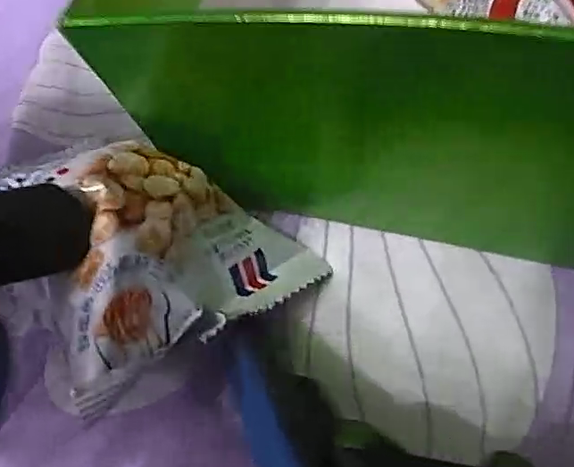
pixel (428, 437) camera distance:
11 centimeters
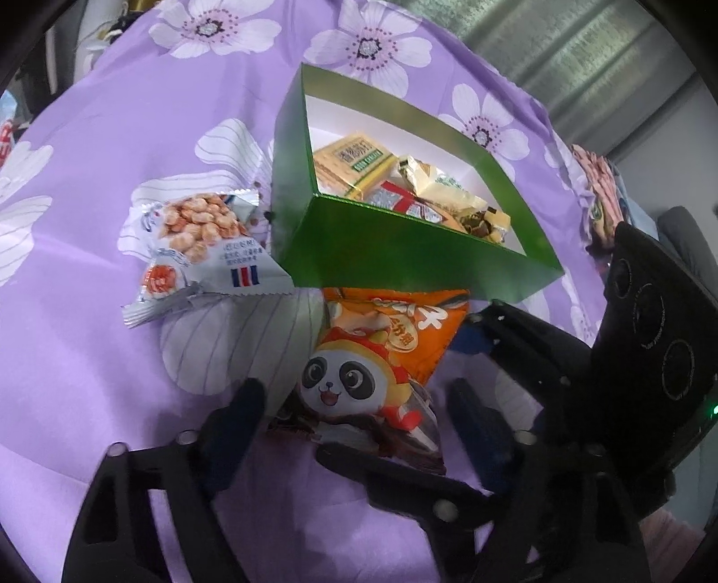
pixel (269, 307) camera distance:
14 centimeters
